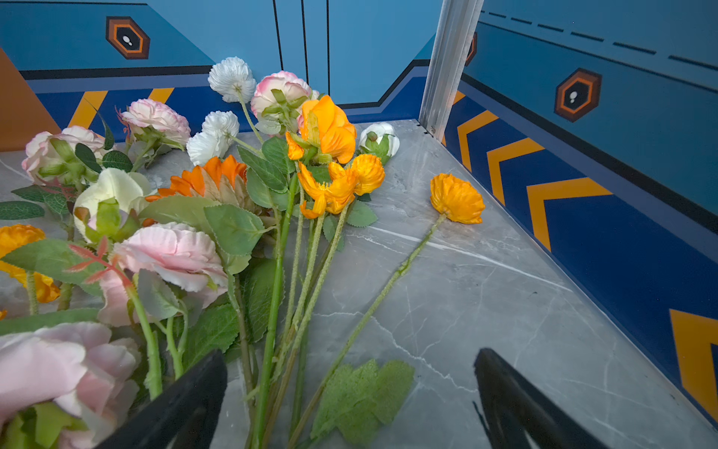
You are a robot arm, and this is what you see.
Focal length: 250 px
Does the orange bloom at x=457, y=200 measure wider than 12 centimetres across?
no
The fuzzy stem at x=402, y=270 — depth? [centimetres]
22.6 centimetres
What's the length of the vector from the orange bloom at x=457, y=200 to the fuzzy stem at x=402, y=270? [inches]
3.5 inches
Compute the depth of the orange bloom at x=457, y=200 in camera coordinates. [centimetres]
24.9 centimetres
